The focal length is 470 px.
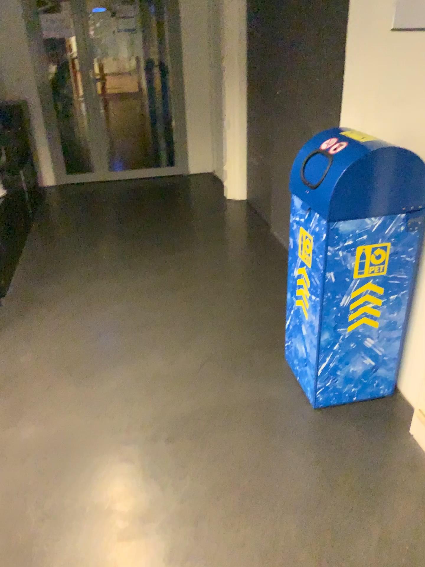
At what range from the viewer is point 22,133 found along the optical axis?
168 inches

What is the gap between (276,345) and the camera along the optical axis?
2.45 meters

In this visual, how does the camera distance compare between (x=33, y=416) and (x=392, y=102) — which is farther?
(x=33, y=416)

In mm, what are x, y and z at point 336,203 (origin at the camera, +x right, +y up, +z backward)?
(424, 249, -1596)

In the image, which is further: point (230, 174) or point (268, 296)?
point (230, 174)

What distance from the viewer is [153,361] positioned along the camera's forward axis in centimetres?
236

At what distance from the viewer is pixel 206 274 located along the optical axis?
3.18m

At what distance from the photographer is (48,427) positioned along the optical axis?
1958 millimetres

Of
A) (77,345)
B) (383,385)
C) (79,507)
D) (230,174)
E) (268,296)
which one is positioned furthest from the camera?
(230,174)

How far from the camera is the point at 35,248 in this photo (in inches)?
145

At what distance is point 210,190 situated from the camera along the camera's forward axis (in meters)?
4.88

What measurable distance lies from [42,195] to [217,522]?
4.13 metres

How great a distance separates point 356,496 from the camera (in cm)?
162

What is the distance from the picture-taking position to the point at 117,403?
2080 mm

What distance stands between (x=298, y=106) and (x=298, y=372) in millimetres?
1672

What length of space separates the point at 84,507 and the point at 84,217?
3084 mm

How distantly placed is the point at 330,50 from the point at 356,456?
1893 mm

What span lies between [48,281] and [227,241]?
4.45ft

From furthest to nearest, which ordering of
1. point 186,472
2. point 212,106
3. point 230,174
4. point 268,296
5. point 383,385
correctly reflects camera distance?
point 212,106, point 230,174, point 268,296, point 383,385, point 186,472

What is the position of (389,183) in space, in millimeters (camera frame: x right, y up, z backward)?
(597, 313, -1578)

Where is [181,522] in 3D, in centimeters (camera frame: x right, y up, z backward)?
(-10, -81, -156)

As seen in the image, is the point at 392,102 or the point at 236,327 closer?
the point at 392,102

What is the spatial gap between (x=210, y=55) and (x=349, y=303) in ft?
12.1
